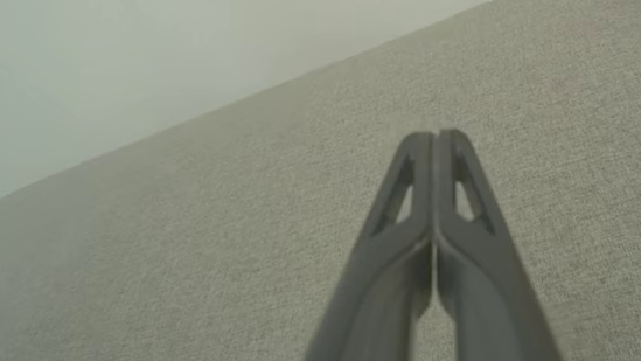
If I'm looking through this camera, how far away is point (x=399, y=58) (millimeters)? Just the number.
Answer: 435
If I'm looking through this camera, how far away is point (x=592, y=162) (millimeters)? Just the number.
Answer: 241
If I'm looking through this camera, how far away is point (x=436, y=76) (millimeters)? Just the number.
Answer: 378
If I'm looking through this camera, how far away is point (x=501, y=168) (millimeters)? Just the number.
Answer: 271
If I'm looking through this camera, how far away is point (x=311, y=80) (millimeters)? Just the number.
Answer: 491
If I'm looking through this camera, how far away is point (x=382, y=134) (millimeters)? Just the number.
Answer: 348
